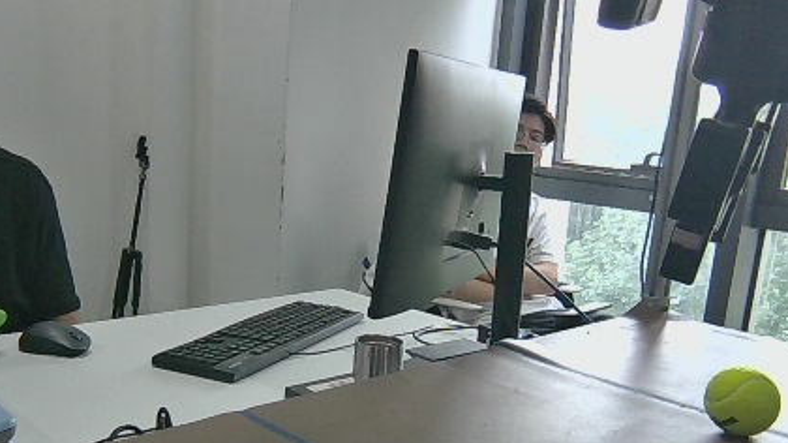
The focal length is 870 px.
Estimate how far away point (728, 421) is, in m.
0.828
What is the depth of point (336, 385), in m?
1.004
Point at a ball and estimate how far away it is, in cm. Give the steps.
Location: (743, 400)
Edge pixels: (742, 366), (742, 434)
Size in the image = 434 - 366 = 68 px
True size: about 6.4 cm
Distance = focal length * true size / size in the image = 870 * 6.4 / 68 = 81.9 cm
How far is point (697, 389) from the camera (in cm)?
99.6
